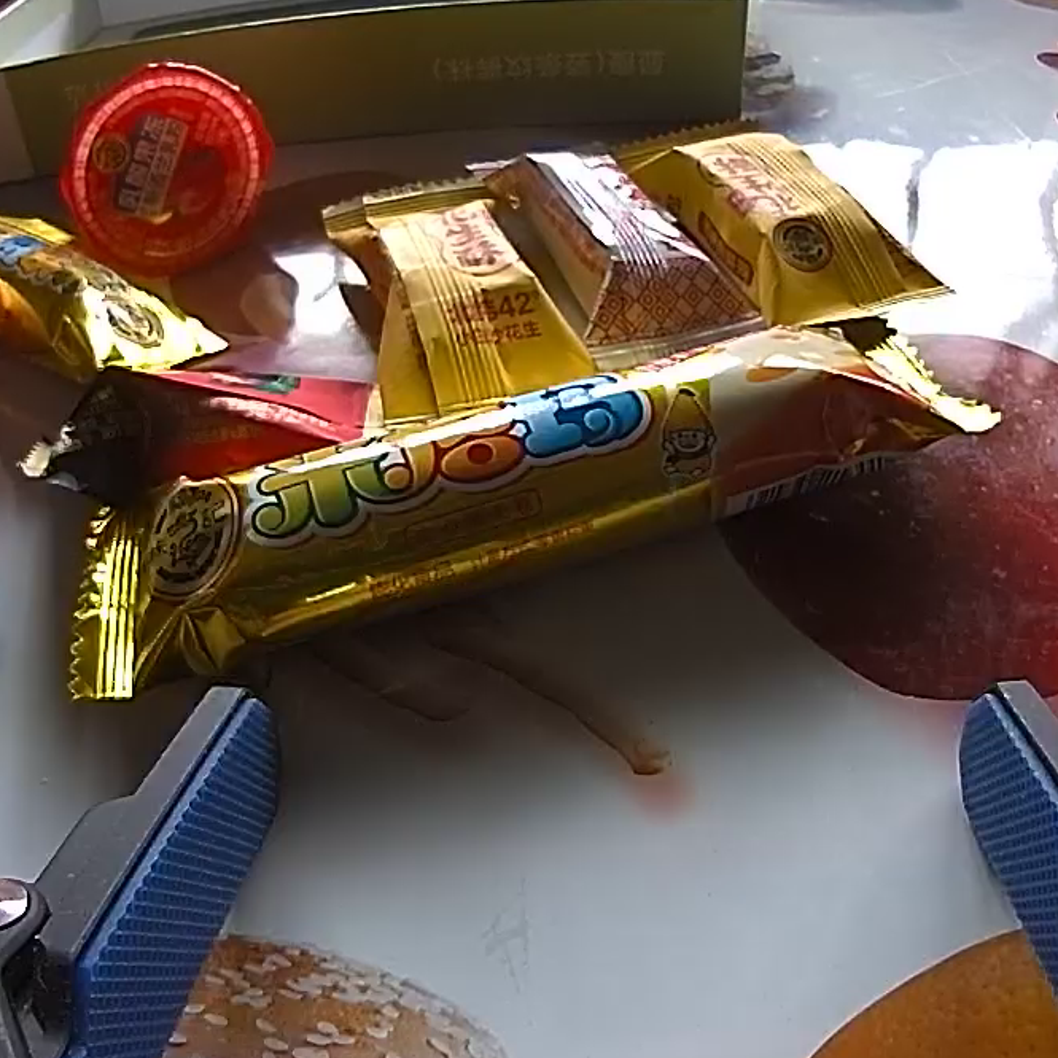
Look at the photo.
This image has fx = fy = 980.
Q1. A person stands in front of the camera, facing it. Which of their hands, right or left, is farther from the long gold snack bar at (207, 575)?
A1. Left

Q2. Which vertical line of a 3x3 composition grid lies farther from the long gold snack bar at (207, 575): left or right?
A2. Right

